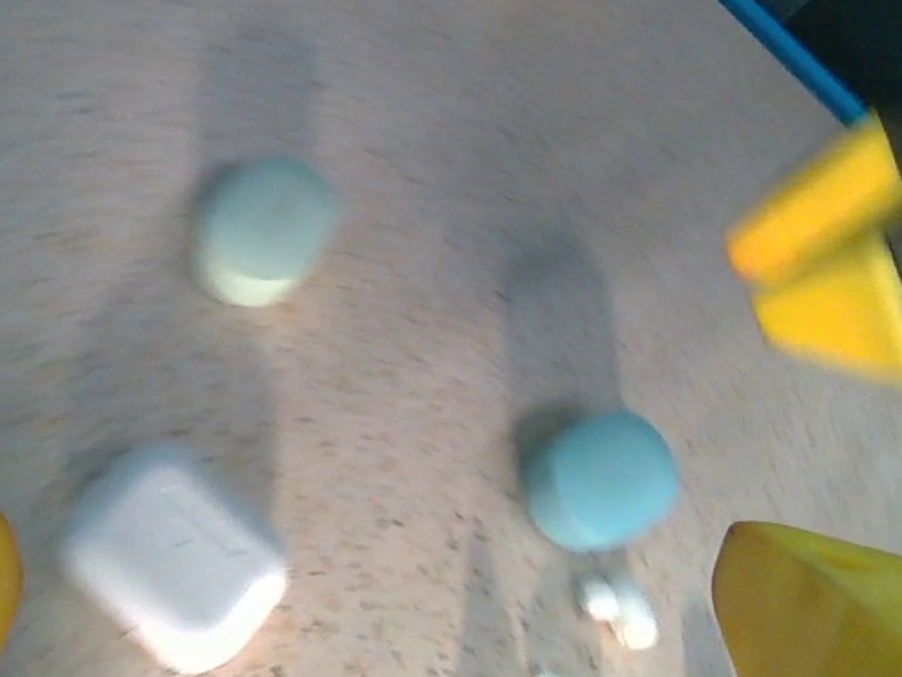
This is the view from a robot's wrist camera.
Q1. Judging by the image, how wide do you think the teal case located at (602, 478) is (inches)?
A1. That'd be about 2.3 in.

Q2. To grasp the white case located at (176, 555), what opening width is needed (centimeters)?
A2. The white case located at (176, 555): about 6.0 cm.

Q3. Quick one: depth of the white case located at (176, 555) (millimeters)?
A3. Looks like 187 mm.

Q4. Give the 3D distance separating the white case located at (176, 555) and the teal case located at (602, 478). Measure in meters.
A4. Best guess: 0.145 m.

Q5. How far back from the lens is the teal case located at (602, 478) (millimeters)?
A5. It's roughly 246 mm from the lens.

